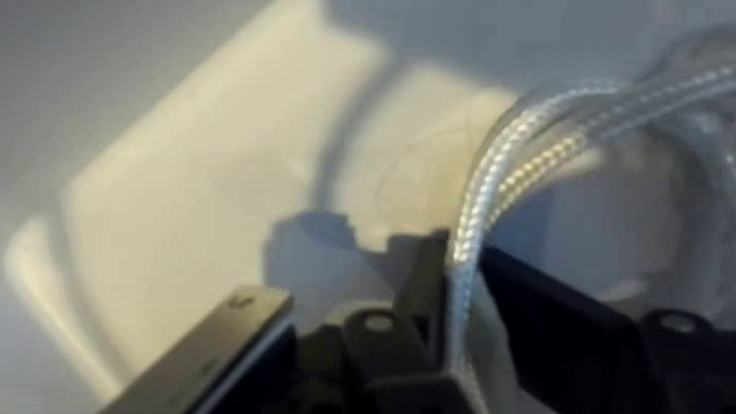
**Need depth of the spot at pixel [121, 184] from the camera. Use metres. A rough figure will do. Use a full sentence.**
In camera coordinates, the spot at pixel [121, 184] has a depth of 0.18 m.

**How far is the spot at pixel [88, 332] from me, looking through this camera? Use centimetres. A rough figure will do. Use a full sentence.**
The spot at pixel [88, 332] appears at a camera distance of 19 cm.

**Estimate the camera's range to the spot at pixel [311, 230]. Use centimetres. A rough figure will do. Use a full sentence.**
From the viewpoint of this photo, the spot at pixel [311, 230] is 18 cm away.

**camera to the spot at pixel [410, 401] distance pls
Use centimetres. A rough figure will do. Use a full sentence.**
The depth of the spot at pixel [410, 401] is 10 cm.

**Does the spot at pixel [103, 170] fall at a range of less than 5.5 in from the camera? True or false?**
False

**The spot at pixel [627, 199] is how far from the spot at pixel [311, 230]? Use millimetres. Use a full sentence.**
The distance from the spot at pixel [311, 230] to the spot at pixel [627, 199] is 67 mm.

